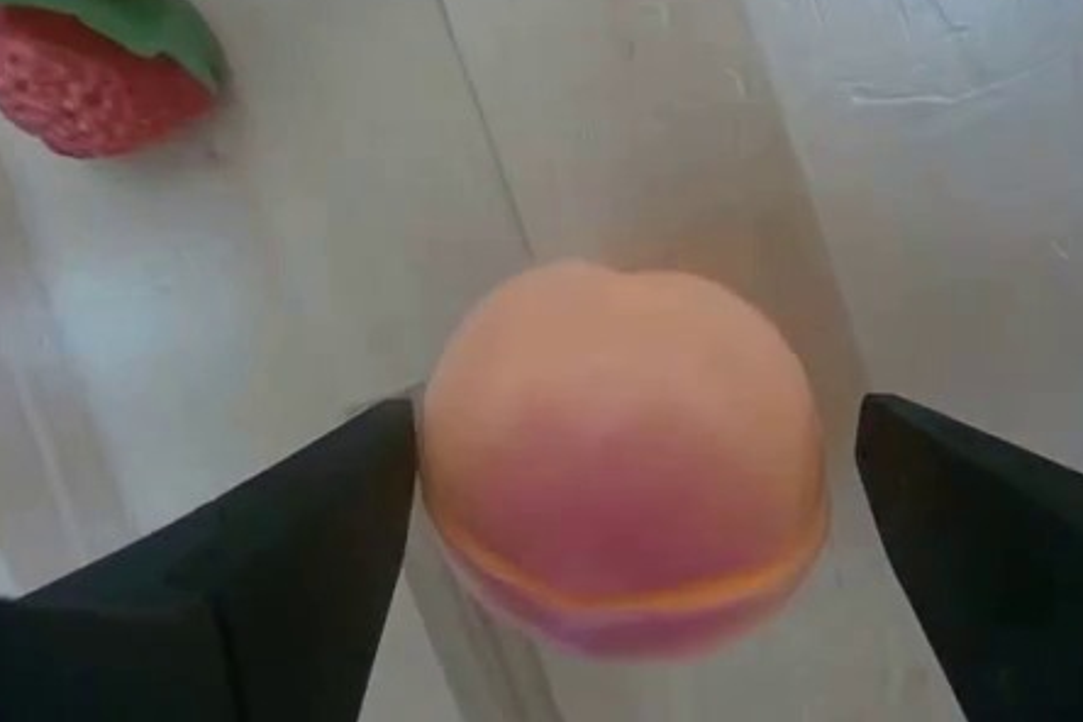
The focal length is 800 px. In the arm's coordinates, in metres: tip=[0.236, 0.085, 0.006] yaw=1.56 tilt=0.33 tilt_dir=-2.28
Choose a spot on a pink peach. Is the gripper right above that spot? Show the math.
Pink peach: at (620, 454)
Going straight down, the gripper lands at: (642, 425)
Offset right in the picture ~ 0.001 m
Offset up in the picture ~ 0.003 m
Picture right, in the arm's axes = (cos(yaw), sin(yaw)) = (cos(1.56), sin(1.56)) = (0.011, 1.000)
Picture up, in the arm's axes = (-sin(yaw), cos(yaw)) = (-1.000, 0.011)
Move = offset right * picture right + offset up * picture up = 0.001 * (0.011, 1.000) + 0.003 * (-1.000, 0.011) = (-0.003, 0.001) m
New position = tip + move = (0.236, 0.085) + (-0.003, 0.001) = (0.233, 0.086) m
Distance to move = sqrt((-0.003)**2 + 0.001**2) = 0.003 m
Lined up (within 0.02 m)? 0.003 < 0.02, so yes
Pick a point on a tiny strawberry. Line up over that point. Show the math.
Tiny strawberry: at (89, 54)
Going straight down, the gripper lands at: (642, 425)
Offset right in the picture ~ -0.080 m
Offset up in the picture ~ 0.051 m
Picture right, in the arm's axes = (cos(yaw), sin(yaw)) = (cos(1.56), sin(1.56)) = (0.011, 1.000)
Picture up, in the arm's axes = (-sin(yaw), cos(yaw)) = (-1.000, 0.011)
Move = offset right * picture right + offset up * picture up = -0.080 * (0.011, 1.000) + 0.051 * (-1.000, 0.011) = (-0.052, -0.079) m
New position = tip + move = (0.236, 0.085) + (-0.052, -0.079) = (0.184, 0.006) m
Distance to move = sqrt((-0.052)**2 + (-0.079)**2) = 0.095 m
Lined up before moving (within 0.02 m)? 0.095 >= 0.02, so no
